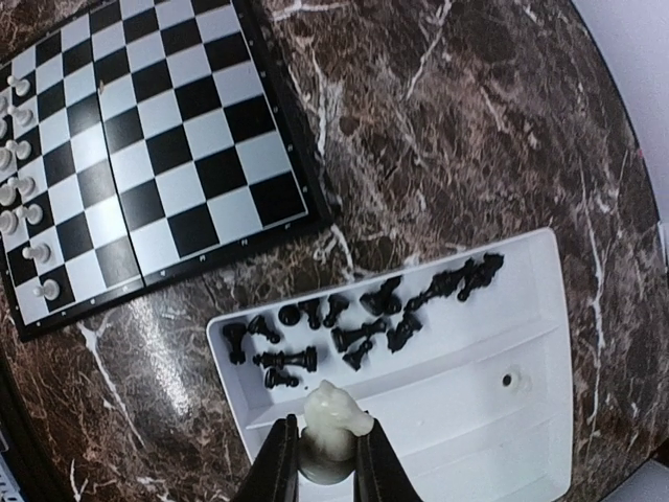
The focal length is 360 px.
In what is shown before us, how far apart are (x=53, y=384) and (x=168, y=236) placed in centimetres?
18.2

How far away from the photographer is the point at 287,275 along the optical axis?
259 mm

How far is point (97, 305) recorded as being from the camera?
0.756ft

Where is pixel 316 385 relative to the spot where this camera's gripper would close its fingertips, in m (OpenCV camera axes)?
(-0.007, 0.048, 0.163)

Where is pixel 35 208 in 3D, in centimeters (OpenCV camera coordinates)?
(-23.1, -3.4, 21.9)

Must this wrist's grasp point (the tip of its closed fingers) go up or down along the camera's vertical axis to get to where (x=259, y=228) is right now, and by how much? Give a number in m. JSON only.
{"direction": "up", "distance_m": 0.068}

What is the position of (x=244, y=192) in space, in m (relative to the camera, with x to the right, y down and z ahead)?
(-0.056, -0.040, 0.241)

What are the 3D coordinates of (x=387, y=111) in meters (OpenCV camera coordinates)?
(0.049, -0.111, 0.268)

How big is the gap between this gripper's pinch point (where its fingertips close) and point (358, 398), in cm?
16.3

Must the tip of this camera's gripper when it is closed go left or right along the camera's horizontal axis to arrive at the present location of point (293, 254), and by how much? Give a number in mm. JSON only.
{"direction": "left", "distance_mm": 23}

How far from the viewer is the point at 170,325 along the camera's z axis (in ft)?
0.822

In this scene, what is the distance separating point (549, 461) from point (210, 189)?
39.6 cm

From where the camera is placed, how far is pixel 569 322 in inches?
11.04

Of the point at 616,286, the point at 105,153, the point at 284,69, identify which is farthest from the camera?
the point at 616,286

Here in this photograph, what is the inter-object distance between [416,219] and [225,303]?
0.157 meters

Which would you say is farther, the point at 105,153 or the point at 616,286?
the point at 616,286

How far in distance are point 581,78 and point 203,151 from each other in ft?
1.263

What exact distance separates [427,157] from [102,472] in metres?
0.396

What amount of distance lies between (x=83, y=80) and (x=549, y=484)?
0.565 meters

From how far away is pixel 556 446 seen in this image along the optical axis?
0.848ft

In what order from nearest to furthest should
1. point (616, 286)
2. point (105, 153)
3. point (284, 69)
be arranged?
point (105, 153) → point (284, 69) → point (616, 286)

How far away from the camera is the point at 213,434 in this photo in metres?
0.252

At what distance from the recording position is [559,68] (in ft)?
0.935

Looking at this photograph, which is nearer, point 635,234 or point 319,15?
point 319,15

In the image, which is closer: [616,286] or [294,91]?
[294,91]

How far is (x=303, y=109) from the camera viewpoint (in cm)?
26.2

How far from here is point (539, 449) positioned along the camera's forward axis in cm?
27.2
